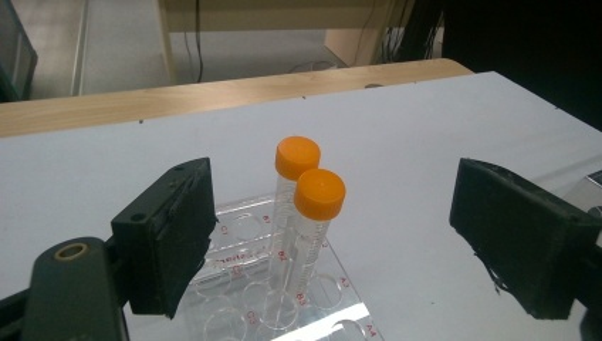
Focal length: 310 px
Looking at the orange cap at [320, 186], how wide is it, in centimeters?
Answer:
I'd estimate 1.9 cm.
